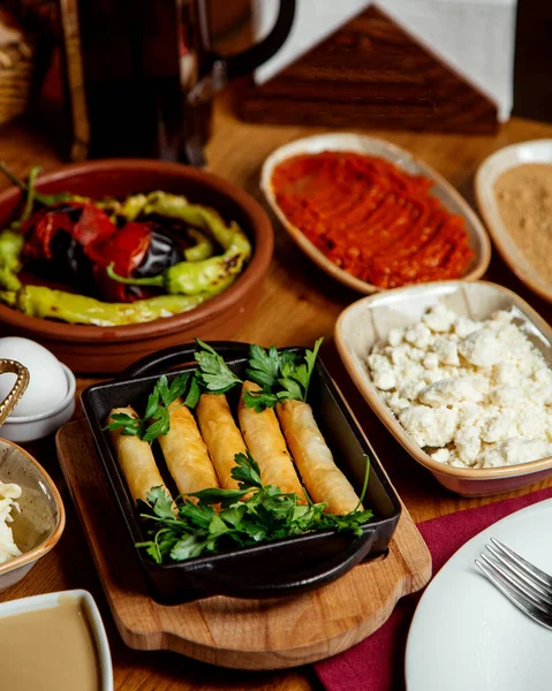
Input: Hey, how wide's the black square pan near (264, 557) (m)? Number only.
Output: 0.162
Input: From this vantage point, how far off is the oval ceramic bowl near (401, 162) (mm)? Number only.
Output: 1004
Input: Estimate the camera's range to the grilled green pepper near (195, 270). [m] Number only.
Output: 0.836
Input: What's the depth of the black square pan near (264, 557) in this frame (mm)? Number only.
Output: 665
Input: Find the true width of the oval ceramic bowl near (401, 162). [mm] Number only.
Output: 105
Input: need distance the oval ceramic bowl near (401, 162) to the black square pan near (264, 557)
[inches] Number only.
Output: 16.7
